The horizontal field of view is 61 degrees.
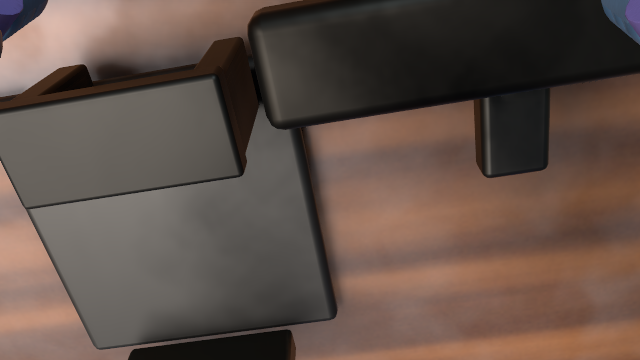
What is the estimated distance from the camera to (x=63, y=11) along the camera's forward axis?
228 millimetres

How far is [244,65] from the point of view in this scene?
0.701ft

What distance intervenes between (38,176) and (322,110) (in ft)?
0.324

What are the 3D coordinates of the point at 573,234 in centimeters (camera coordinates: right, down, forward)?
(13.1, 2.8, 28.1)

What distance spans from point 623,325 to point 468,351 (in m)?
0.088

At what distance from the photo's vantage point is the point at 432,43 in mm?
168

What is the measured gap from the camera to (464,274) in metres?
0.293

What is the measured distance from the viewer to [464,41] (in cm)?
16.8

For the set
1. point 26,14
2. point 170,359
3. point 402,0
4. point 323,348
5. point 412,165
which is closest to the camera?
point 26,14

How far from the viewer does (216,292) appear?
11.17 inches

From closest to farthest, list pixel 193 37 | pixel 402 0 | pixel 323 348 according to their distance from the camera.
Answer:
pixel 402 0 < pixel 193 37 < pixel 323 348

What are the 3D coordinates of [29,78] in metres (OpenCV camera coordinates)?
(-0.130, -0.045, 0.242)

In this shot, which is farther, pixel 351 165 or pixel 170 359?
pixel 170 359

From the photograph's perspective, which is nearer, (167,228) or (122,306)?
(167,228)

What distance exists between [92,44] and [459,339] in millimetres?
249

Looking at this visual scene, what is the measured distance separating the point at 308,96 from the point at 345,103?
0.012 m

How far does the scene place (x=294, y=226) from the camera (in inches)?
10.40

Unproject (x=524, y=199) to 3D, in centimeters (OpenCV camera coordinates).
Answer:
(10.2, 1.0, 27.1)

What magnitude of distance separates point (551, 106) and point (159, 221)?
0.631ft

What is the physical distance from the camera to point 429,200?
0.271 meters

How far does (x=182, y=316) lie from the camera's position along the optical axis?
291 mm

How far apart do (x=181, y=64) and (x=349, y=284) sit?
14.5 centimetres

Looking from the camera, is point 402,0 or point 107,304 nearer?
point 402,0
